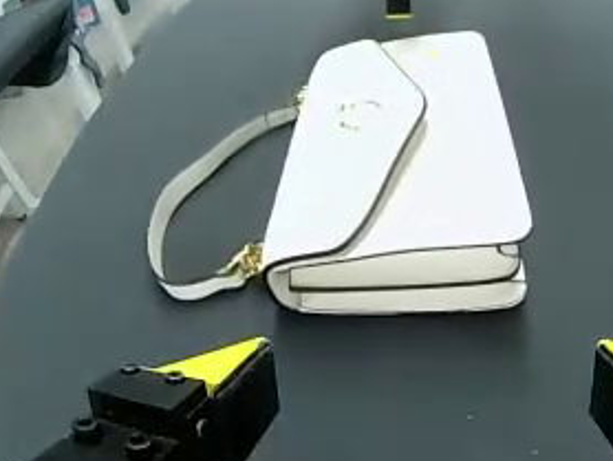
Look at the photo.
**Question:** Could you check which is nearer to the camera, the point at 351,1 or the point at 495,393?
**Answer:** the point at 495,393

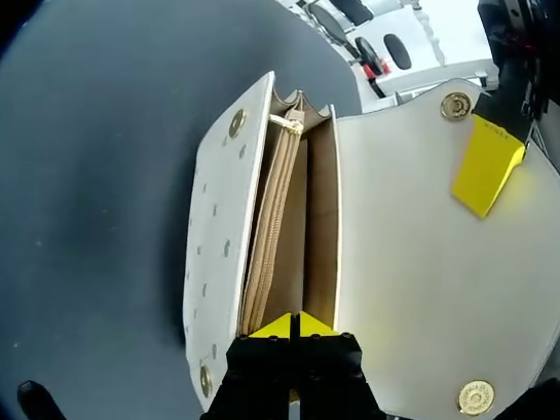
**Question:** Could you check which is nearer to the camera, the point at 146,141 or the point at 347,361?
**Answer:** the point at 347,361

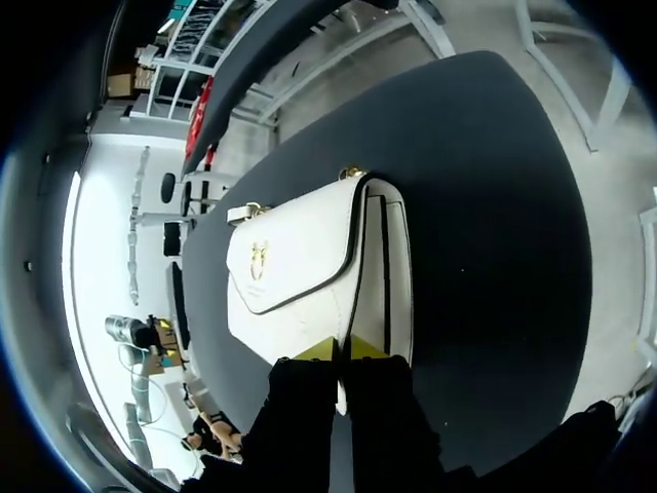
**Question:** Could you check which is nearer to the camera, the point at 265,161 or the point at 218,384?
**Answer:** the point at 265,161

